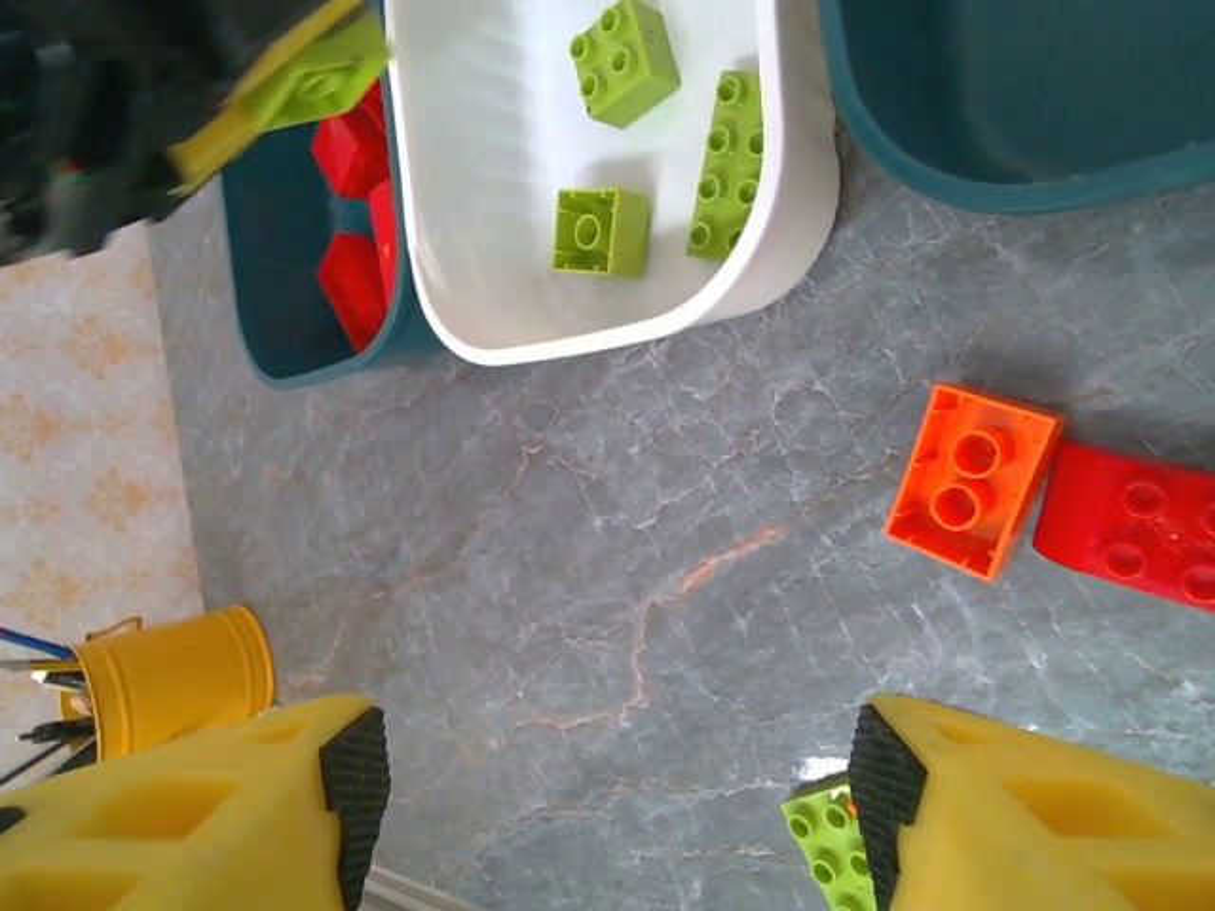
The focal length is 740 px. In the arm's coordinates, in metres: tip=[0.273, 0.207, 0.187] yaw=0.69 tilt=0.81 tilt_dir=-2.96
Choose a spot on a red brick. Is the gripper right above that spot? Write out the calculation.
Red brick: pixel (1134, 524)
Spot straight below the gripper: (989, 539)
Offset right in the image ≈ 0.033 m
Offset up in the image ≈ 0.007 m
Image right, in the arm's axes = (cos(yaw), sin(yaw)) = (cos(0.69), sin(0.69)) = (0.771, 0.637)
Image up, in the arm's axes = (-sin(yaw), cos(yaw)) = (-0.637, 0.771)
Move = offset right · image right + offset up · image up = 0.033 · (0.771, 0.637) + 0.007 · (-0.637, 0.771) = (0.021, 0.026) m
Goal = tip + move = (0.273, 0.207) + (0.021, 0.026) = (0.294, 0.233) m
Length of the move = √(0.021² + 0.026²) = 0.033 m
Lined up (within 0.02 m)? 0.033 ≥ 0.02, so no
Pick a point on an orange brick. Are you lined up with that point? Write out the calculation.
Orange brick: pixel (972, 481)
Spot straight below the gripper: (989, 539)
Offset right in the image ≈ -0.004 m
Offset up in the image ≈ 0.015 m
Image right, in the arm's axes = (cos(yaw), sin(yaw)) = (cos(0.69), sin(0.69)) = (0.771, 0.637)
Image up, in the arm's axes = (-sin(yaw), cos(yaw)) = (-0.637, 0.771)
Move = offset right · image right + offset up · image up = -0.004 · (0.771, 0.637) + 0.015 · (-0.637, 0.771) = (-0.013, 0.009) m
Goal = tip + move = (0.273, 0.207) + (-0.013, 0.009) = (0.260, 0.216) m
Length of the move = √((-0.013)² + 0.009²) = 0.016 m
Lined up (within 0.02 m)? 0.016 < 0.02, so yes
